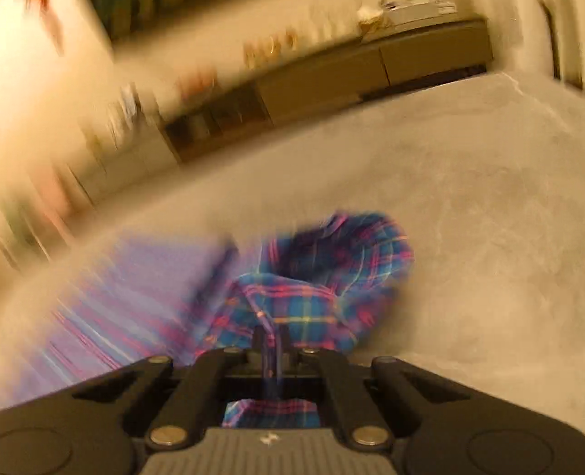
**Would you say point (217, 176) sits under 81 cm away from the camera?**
Yep.

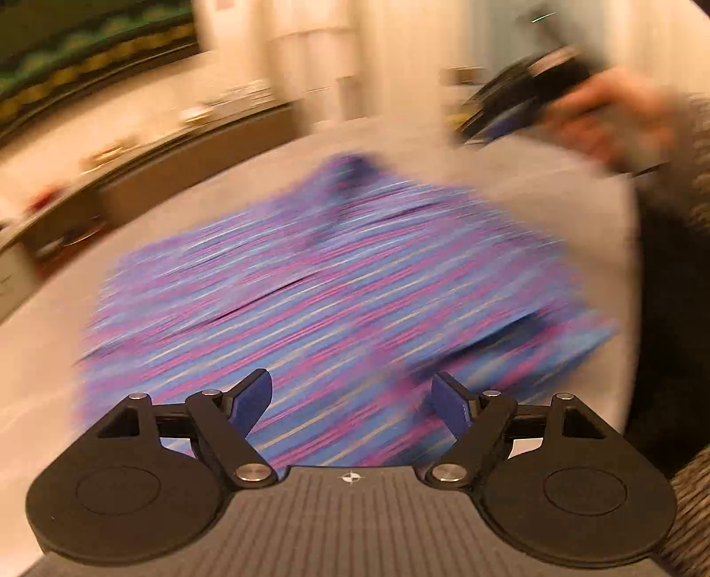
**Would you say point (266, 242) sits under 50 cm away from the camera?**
Yep.

